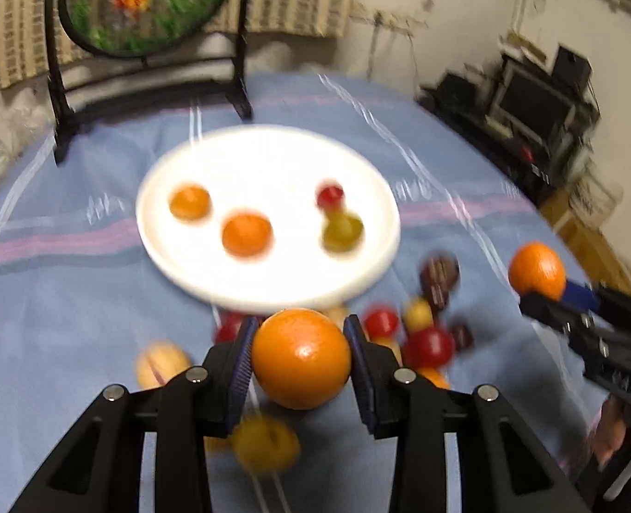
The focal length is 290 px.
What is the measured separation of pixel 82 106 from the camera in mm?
317

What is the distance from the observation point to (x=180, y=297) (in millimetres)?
208

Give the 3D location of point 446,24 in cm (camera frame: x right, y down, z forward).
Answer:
(67.7, -113.7, 94.4)

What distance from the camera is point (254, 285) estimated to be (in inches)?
8.83

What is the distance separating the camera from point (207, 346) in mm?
189

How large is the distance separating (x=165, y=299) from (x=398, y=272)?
0.680 feet

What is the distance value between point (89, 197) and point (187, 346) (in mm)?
229

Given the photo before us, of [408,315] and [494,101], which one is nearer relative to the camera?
[408,315]

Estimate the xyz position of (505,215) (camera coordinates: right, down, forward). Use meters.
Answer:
(0.283, -0.058, 0.351)

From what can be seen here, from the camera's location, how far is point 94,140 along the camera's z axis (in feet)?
1.102

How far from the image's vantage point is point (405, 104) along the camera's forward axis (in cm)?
56.7

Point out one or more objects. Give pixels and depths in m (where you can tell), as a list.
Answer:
- black stand (147, 6)
- red fruit (330, 195): 0.275 m
- orange (536, 271): 0.136 m
- green fruit (342, 231): 0.235 m
- white plate (188, 275): 0.195 m

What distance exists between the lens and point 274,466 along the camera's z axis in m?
0.123

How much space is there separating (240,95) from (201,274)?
36.6 cm

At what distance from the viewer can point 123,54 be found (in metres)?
0.290

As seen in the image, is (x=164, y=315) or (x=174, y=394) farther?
(x=164, y=315)

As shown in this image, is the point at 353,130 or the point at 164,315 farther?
the point at 353,130

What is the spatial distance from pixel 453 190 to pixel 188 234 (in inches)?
13.53
